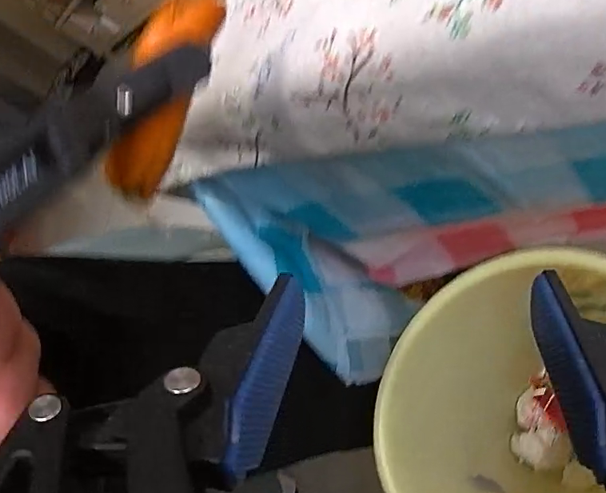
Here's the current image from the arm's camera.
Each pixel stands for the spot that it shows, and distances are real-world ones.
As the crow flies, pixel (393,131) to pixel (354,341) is 0.251 m.
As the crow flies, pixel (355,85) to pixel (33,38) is 4.150 m.
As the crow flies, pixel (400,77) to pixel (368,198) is 0.135 m.
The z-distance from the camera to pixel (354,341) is 0.411 m.
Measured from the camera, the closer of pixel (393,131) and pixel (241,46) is pixel (393,131).
